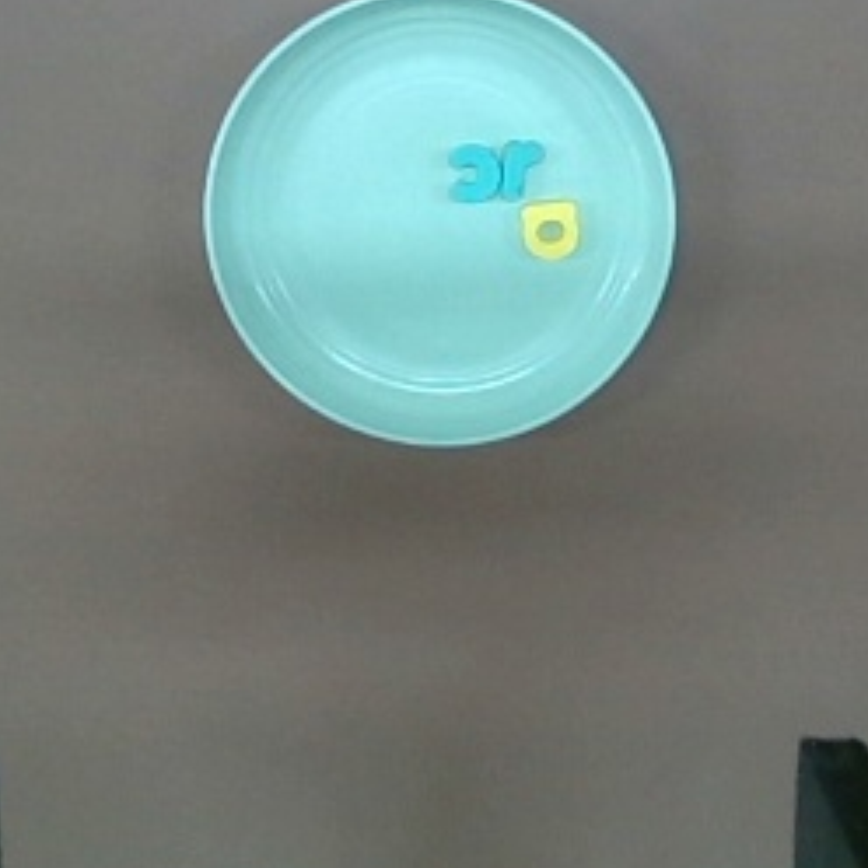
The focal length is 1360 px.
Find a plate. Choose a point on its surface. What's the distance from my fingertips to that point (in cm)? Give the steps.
Where the fingertips would meet: at (401, 769), depth ≈ 16.4 cm
Plate: at (442, 204), depth ≈ 59.1 cm
Ahead = object depth − fingertip depth = 59.1 − 16.4 = 42.7 cm
Right of the fingertips ≈ -0.9 cm
Down from the fingertips ≈ -8.5 cm
Total distance = √(ahead² + right² + down²) = √(42.7² + (-0.9)² + (-8.5)²) = 43.5 cm
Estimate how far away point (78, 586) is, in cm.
63.8
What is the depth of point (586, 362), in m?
0.59
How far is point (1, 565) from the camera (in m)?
0.64
